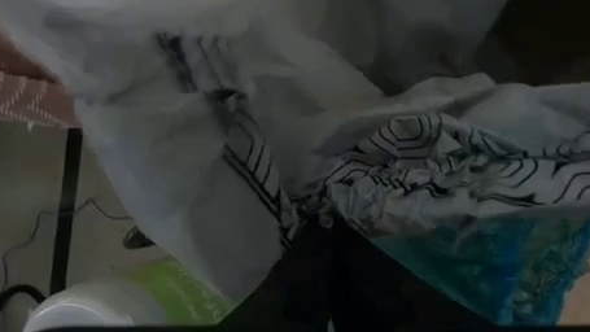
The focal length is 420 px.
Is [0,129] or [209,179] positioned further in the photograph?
[0,129]

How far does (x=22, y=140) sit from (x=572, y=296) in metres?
1.732

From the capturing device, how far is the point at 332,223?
10.1cm

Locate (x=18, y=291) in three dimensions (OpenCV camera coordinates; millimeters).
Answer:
(-1016, 460, 1526)

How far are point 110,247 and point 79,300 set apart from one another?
125.4cm

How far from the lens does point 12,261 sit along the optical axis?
1544 millimetres

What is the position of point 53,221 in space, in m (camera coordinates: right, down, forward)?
(-0.857, 0.196, 1.477)

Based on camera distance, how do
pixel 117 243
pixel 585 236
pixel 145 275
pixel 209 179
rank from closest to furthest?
pixel 209 179, pixel 145 275, pixel 585 236, pixel 117 243

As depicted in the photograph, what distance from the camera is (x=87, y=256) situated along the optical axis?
142.0cm

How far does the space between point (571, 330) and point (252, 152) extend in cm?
7.5

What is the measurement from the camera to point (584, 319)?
1.098ft

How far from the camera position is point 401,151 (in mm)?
100

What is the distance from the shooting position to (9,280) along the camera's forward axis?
5.072ft

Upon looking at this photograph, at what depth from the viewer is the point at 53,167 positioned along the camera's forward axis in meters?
1.479

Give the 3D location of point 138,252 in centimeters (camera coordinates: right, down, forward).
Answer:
(-50.5, 27.7, 134.6)

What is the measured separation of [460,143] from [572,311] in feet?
1.078

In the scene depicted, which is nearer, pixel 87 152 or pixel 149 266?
pixel 149 266

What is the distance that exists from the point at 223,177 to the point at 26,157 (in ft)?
5.668

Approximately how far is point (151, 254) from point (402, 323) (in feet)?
4.515

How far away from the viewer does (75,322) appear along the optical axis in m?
0.245

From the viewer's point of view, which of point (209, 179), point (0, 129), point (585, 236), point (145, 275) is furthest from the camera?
point (0, 129)

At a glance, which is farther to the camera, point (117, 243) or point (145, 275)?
point (117, 243)

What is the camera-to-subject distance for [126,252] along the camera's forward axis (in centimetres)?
136.4
